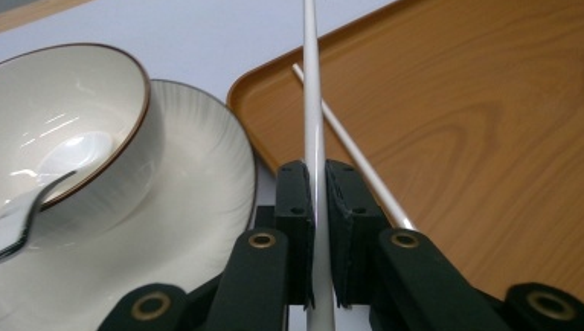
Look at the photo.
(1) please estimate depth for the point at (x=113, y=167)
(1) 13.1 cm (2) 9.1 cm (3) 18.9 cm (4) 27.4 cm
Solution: (1)
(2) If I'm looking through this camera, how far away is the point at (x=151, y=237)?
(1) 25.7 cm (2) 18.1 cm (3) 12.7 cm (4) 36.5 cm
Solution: (2)
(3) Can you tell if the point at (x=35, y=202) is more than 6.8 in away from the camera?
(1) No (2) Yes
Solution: (1)
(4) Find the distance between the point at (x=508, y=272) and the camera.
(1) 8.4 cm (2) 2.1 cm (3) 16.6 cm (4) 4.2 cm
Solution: (3)
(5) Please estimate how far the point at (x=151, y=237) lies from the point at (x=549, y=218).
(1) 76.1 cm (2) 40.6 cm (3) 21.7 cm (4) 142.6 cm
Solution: (3)
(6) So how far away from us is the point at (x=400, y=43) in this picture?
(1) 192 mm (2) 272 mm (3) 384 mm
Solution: (2)
